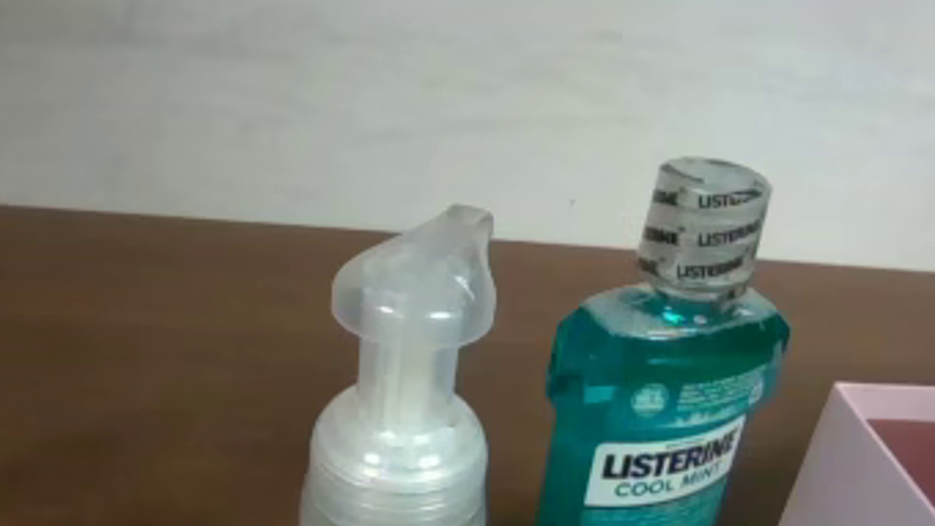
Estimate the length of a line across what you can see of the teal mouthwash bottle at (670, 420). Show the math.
Physical size ≈ 6.1 cm
Edge pixels: (550, 386), (737, 439)
Apparent size = √((737 − 550)² + (439 − 386)²) = 194 px
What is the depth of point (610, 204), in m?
0.623
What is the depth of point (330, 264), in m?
0.574
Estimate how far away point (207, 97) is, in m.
0.572
